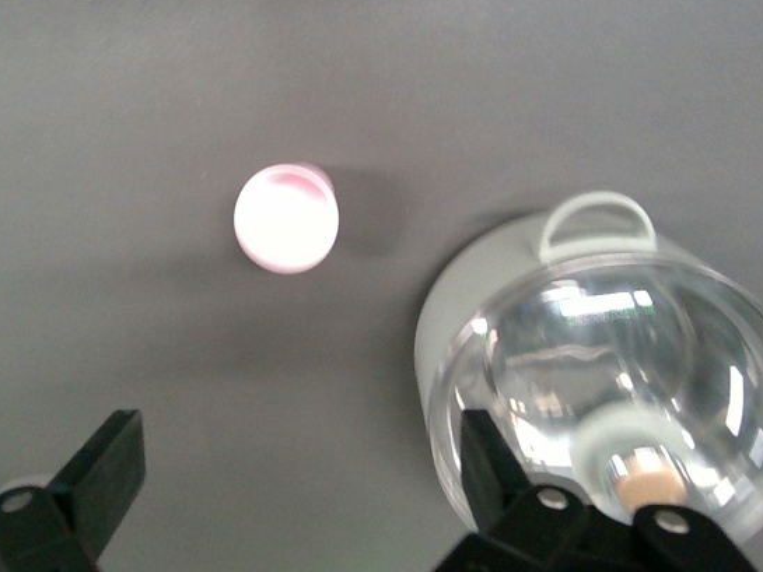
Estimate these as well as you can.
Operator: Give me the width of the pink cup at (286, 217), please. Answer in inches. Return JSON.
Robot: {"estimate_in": 3.2}
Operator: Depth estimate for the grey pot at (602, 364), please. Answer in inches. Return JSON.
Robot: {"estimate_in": 17.7}
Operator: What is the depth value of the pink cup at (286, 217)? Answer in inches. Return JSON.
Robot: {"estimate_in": 16.9}
